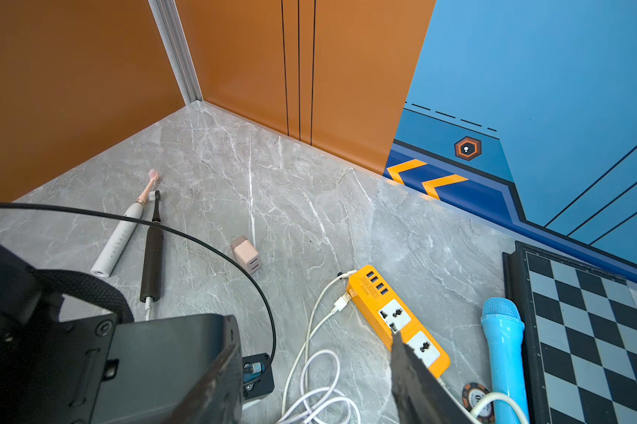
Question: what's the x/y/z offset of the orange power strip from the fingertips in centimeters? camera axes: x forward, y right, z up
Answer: (24.8, 10.9, -8.7)

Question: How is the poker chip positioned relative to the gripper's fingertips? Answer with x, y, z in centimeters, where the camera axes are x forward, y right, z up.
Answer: (22.0, 19.8, -16.8)

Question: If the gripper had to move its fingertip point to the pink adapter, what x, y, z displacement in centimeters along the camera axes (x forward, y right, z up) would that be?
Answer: (29.0, -11.2, -0.5)

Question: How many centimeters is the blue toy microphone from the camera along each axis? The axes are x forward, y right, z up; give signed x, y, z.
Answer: (32.7, 24.6, -16.0)

